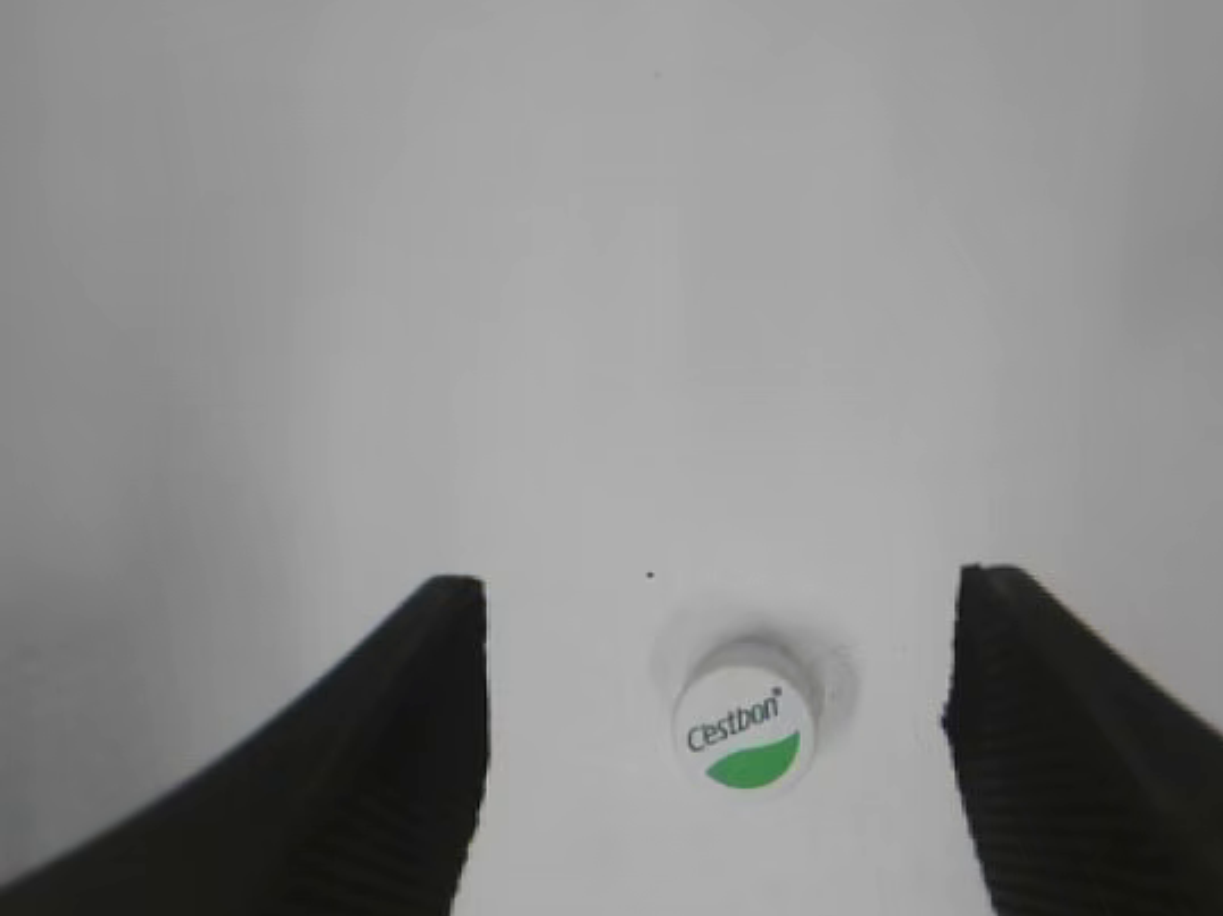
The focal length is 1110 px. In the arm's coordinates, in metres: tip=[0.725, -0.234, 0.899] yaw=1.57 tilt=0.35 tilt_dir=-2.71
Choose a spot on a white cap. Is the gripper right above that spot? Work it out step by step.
White cap: at (744, 721)
Spot straight below the gripper: (792, 488)
Error right in the picture ~ -0.010 m
Error up in the picture ~ -0.050 m
Picture right, in the arm's axes = (cos(yaw), sin(yaw)) = (cos(1.57), sin(1.57)) = (0.001, 1.000)
Picture up, in the arm's axes = (-sin(yaw), cos(yaw)) = (-1.000, 0.001)
Move = error right * picture right + error up * picture up = -0.010 * (0.001, 1.000) + (-0.050) * (-1.000, 0.001) = (0.050, -0.010) m
Target = tip + move = (0.725, -0.234) + (0.050, -0.010) = (0.775, -0.244) m
Length of the move = sqrt(0.050**2 + (-0.010)**2) = 0.051 m
Lined up (within 0.02 m)? 0.051 >= 0.02, so no
